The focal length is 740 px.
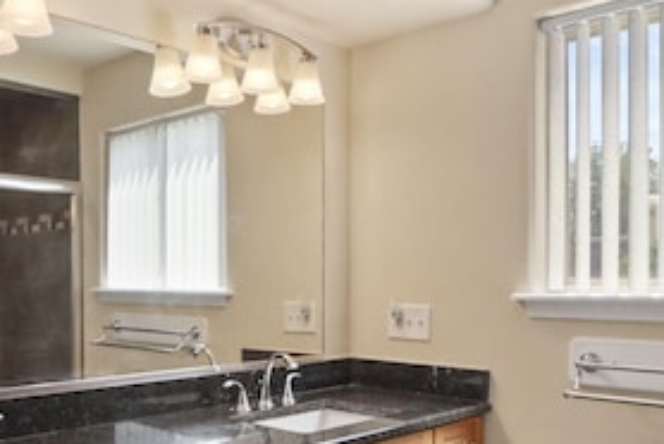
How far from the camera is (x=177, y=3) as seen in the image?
2.14 meters

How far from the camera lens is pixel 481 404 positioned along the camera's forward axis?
2258mm

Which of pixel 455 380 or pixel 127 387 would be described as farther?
pixel 455 380

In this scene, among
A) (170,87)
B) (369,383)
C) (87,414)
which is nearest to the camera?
(87,414)

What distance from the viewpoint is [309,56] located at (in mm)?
2397

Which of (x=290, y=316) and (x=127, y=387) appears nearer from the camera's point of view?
(x=127, y=387)

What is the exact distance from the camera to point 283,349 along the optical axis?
7.96 ft

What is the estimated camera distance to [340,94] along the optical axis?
2.66 metres

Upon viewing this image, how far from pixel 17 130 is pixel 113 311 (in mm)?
539

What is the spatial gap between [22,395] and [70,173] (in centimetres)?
60

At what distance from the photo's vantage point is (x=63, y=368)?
185 cm

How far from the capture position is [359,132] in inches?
105

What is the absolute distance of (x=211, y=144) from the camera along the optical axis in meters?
2.36

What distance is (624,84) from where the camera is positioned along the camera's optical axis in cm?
216

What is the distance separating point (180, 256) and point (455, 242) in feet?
2.85

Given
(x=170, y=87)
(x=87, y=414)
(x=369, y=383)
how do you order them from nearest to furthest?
(x=87, y=414) → (x=170, y=87) → (x=369, y=383)

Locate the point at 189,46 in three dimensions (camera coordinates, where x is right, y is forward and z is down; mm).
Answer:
(-427, 2221, -514)

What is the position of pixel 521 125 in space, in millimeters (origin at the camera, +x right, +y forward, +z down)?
(560, 2278, -280)

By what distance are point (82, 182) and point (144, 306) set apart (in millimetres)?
393

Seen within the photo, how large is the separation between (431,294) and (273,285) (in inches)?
20.6

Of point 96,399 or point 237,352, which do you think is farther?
point 237,352

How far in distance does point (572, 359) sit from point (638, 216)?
1.43ft

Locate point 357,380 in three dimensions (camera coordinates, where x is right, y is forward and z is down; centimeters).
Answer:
(9, 261, 57)
